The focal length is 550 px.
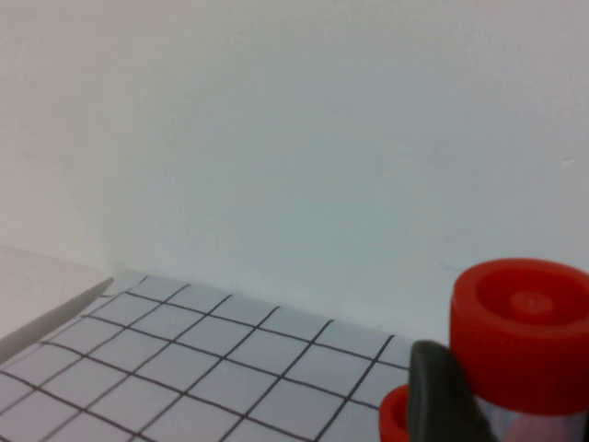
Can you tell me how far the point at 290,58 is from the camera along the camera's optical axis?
0.344 meters

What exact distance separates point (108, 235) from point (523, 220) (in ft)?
1.245

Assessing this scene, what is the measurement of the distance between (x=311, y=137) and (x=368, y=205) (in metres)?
0.058

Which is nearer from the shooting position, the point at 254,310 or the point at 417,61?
the point at 417,61

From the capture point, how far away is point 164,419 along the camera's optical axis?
34.4 centimetres

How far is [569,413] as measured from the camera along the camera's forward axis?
0.103m

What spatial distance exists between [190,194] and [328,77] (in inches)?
6.56

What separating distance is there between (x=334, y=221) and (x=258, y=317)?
11.2cm

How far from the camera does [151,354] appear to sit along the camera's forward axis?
41.3cm

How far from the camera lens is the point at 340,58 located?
32.7 centimetres

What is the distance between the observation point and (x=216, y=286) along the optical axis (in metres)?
0.488

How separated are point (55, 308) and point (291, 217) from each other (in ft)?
0.835

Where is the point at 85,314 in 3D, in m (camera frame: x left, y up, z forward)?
(0.176, -0.075, 0.488)

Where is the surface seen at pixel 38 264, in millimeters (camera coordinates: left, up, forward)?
(264, -39, 596)

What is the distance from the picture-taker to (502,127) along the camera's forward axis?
0.976 feet

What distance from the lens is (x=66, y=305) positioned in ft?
1.710

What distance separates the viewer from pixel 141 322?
1.493ft

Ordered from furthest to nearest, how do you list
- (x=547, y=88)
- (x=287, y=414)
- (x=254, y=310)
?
(x=254, y=310), (x=287, y=414), (x=547, y=88)

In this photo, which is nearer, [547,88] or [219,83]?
[547,88]

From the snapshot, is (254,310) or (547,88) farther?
(254,310)

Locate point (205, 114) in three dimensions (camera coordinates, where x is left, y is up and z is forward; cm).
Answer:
(5.9, 8.3, 40.4)

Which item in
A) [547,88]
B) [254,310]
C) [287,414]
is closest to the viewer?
[547,88]

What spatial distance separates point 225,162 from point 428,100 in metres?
0.164
